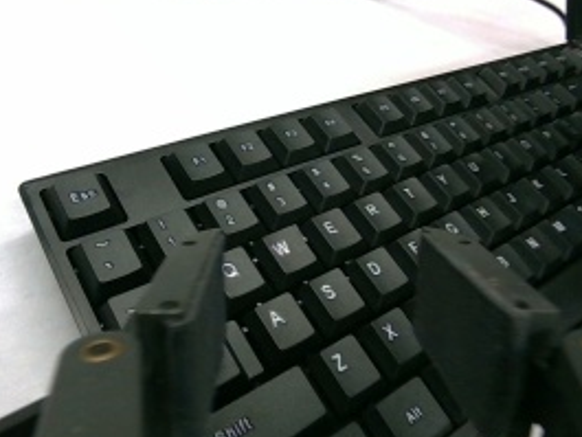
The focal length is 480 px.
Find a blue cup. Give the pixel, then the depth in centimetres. This image doesn't seem to have a blue cup in it.
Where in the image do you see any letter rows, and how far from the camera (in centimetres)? (345, 242), 15.2 centimetres
